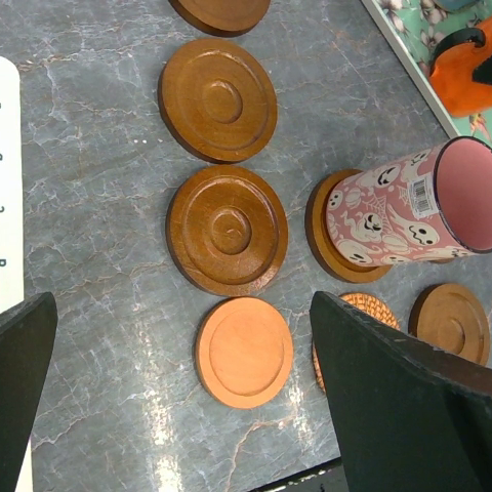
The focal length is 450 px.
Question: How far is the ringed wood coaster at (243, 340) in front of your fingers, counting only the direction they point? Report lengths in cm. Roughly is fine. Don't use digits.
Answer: Nine centimetres.

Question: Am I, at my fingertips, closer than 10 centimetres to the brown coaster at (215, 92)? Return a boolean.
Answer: False

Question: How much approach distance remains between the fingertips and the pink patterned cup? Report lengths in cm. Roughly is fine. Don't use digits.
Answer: Thirteen centimetres.

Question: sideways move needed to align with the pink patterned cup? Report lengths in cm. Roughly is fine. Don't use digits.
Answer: Seventeen centimetres to the right.

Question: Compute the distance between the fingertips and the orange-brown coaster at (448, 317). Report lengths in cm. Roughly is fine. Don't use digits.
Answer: Forty-one centimetres.

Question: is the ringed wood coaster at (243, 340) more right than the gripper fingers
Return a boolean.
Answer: True

